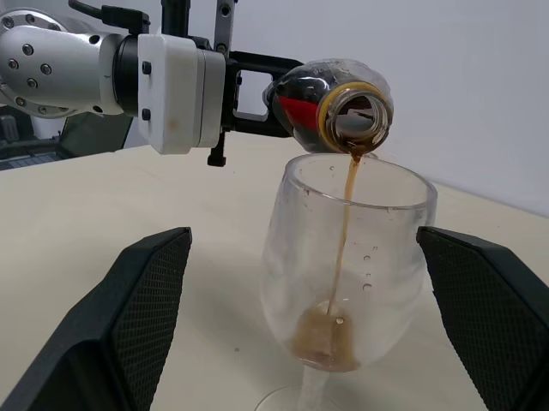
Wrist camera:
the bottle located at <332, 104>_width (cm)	4.0
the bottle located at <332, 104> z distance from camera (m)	0.135
